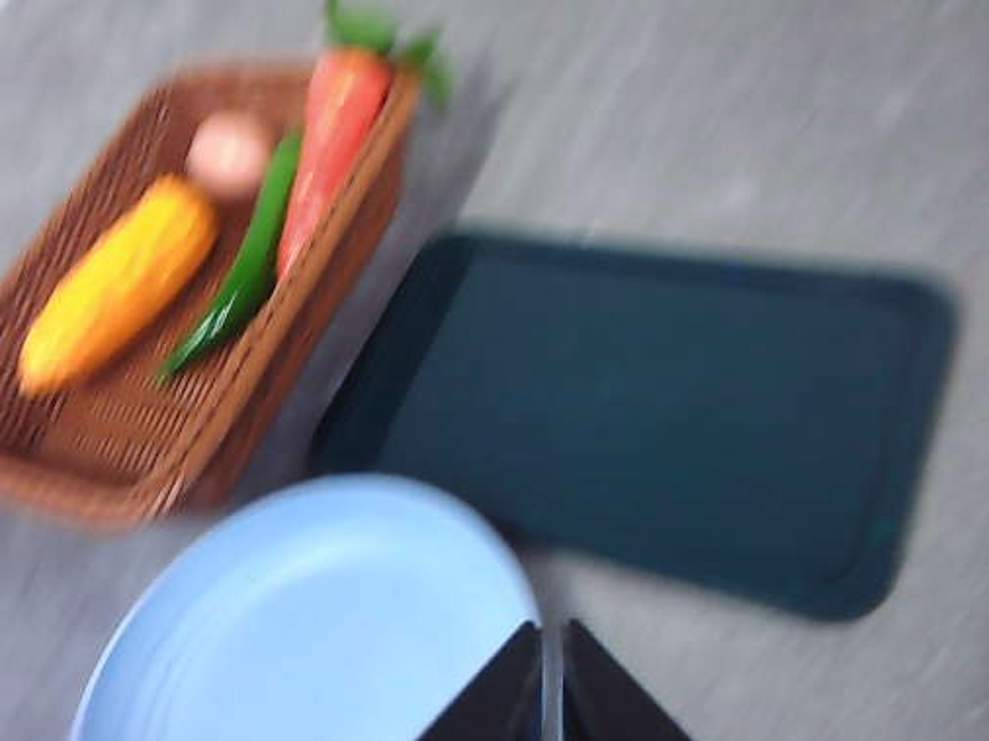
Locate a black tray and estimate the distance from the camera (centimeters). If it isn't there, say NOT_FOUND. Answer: [688, 411], 37.7 cm
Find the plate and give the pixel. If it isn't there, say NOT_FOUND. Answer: [278, 693]
